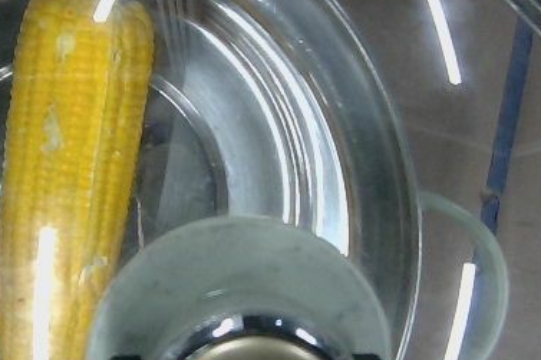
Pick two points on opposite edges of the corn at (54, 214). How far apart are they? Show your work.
True span ≈ 4.6 cm
Edge pixels: (1, 206), (124, 226)
Span in pixels = √((124 − 1)² + (226 − 206)²) = 125 px
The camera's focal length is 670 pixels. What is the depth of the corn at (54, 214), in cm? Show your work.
Distance from the camera = focal length × true span ÷ span in pixels = 670 × 4.6 ÷ 125 = 24.7 cm
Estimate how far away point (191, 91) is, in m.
0.278
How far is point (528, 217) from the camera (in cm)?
34.5
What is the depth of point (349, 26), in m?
0.228
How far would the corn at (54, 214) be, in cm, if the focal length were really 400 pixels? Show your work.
Distance from the camera = focal length × true span ÷ span in pixels = 400 × 4.6 ÷ 125 = 14.7 cm
